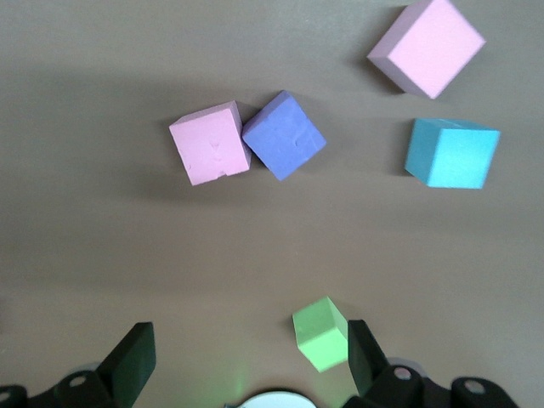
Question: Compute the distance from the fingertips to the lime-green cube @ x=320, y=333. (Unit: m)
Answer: 0.294 meters.

